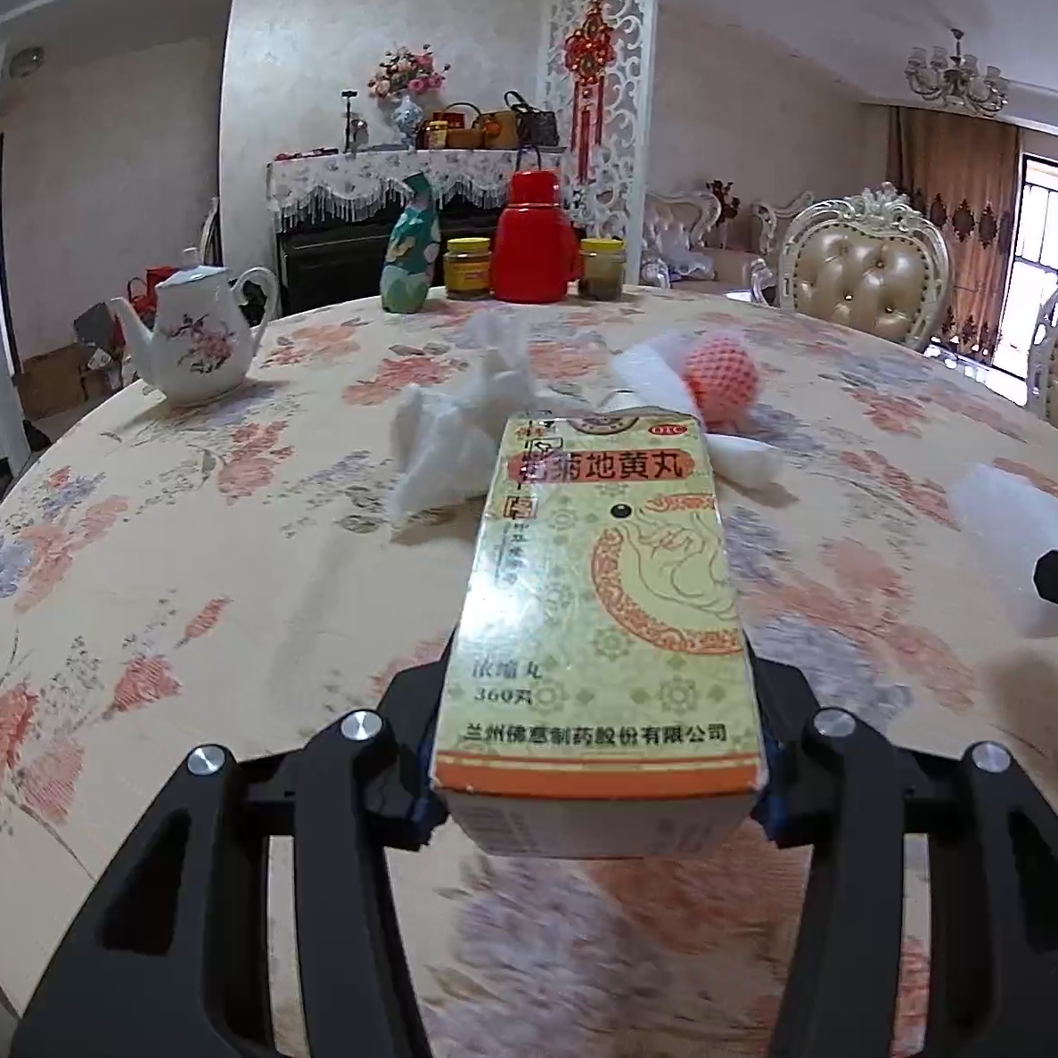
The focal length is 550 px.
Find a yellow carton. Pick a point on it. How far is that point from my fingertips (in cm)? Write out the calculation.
Where the fingertips would meet: at (600, 629), depth ≈ 13.1 cm
Yellow carton: at (599, 722), depth ≈ 7.6 cm
Forward = object depth − fingertip depth = 7.6 − 13.1 = -5.5 cm
Right of the fingertips ≈ 0.0 cm
Down from the fingertips ≈ 0.0 cm
Distance = √(forward² + right² + down²) = √((-5.5)² + 0.0² + 0.0²) = 5.5 cm
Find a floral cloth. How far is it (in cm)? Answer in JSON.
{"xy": [188, 577], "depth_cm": 25.3}
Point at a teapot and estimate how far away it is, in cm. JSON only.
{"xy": [198, 351], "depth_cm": 43.7}
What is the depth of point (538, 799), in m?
0.067
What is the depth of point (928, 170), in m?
4.139
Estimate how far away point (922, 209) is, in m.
4.364
